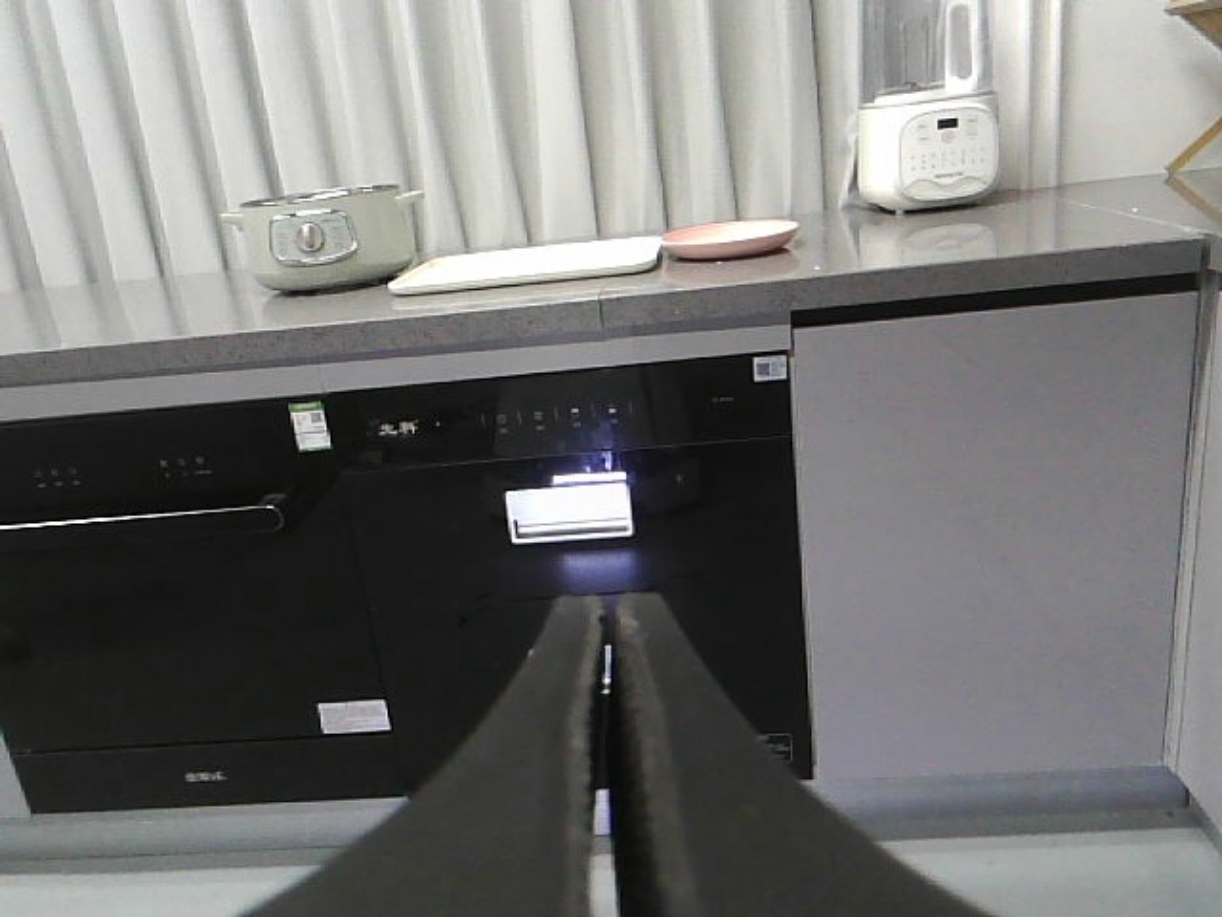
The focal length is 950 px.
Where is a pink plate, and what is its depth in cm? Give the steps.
Location: (783, 230)
Edge pixels: (663, 247), (794, 233)
Size in the image = √((794 − 663)² + (247 − 233)²) = 132 px
Real size ≈ 17.9 cm
Distance from the camera = focal length × real size ÷ size in the image = 950 × 17.9 ÷ 132 = 128.8 cm
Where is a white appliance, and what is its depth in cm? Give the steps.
Location: (927, 123)
Edge pixels: (862, 106), (995, 106)
Size in the image = 995 − 862 = 133 px
Real size ≈ 19.8 cm
Distance from the camera = focal length × real size ÷ size in the image = 950 × 19.8 ÷ 133 = 141.4 cm
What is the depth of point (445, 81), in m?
1.699
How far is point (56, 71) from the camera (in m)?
1.757
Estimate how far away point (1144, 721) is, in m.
1.285
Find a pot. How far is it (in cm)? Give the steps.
Location: (333, 237)
Edge pixels: (247, 248), (412, 228)
Size in the image = √((412 − 247)² + (248 − 228)²) = 166 px
Real size ≈ 24.0 cm
Distance from the camera = focal length × real size ÷ size in the image = 950 × 24.0 ÷ 166 = 137.3 cm
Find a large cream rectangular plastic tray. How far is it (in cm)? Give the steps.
Location: (608, 256)
Edge pixels: (393, 279), (657, 252)
Size in the image = √((657 − 393)² + (279 − 252)²) = 265 px
Real size ≈ 38.1 cm
Distance from the camera = focal length × real size ÷ size in the image = 950 × 38.1 ÷ 265 = 136.6 cm
